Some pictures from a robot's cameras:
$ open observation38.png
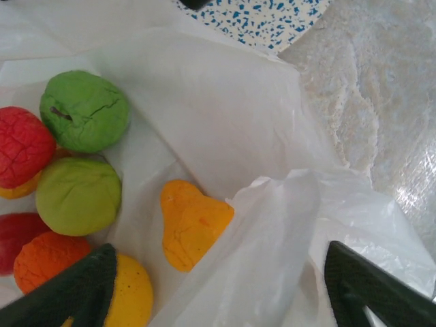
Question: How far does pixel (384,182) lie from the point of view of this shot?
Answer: 0.221 m

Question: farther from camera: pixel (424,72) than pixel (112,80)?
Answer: no

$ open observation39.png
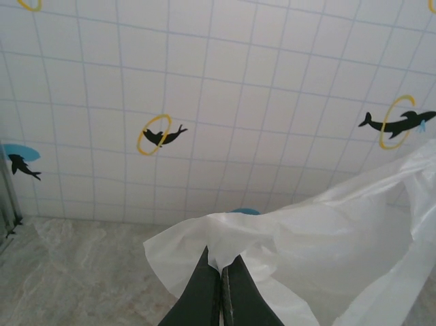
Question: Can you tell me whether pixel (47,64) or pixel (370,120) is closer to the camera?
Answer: pixel (47,64)

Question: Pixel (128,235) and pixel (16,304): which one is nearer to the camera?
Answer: pixel (16,304)

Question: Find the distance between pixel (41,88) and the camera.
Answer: 0.505 m

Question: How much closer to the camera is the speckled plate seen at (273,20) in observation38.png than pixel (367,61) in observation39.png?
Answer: 0.286 m

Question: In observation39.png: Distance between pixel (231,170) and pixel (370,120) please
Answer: 0.328 m

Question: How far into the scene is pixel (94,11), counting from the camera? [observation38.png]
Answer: 0.276 m

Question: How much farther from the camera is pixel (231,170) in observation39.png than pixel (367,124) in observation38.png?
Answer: 0.403 m

